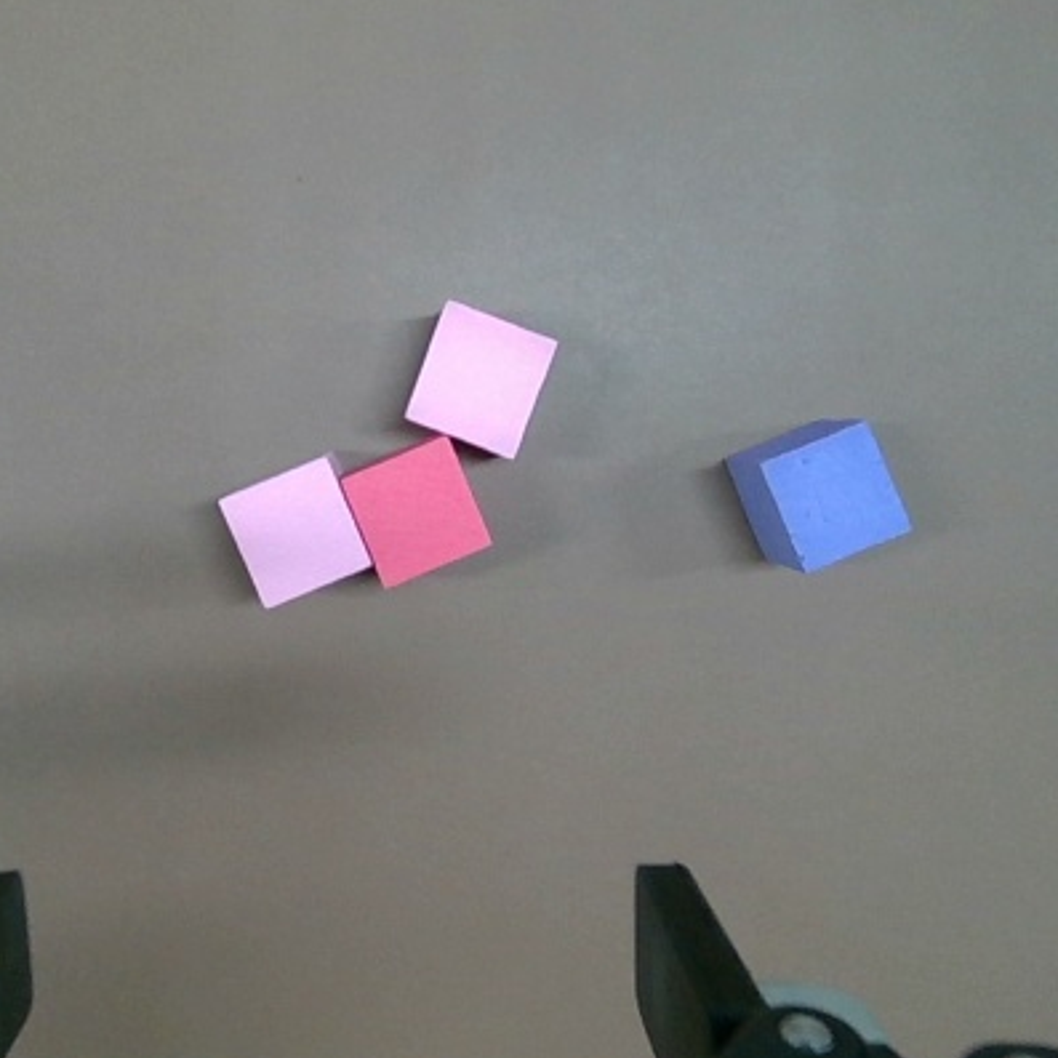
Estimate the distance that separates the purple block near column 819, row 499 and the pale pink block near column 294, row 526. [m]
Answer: Roughly 0.262 m
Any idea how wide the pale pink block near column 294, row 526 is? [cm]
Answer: Roughly 5.6 cm
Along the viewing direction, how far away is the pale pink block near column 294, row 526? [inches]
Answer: Roughly 20.3 in
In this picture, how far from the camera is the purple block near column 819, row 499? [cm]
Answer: Roughly 51.4 cm
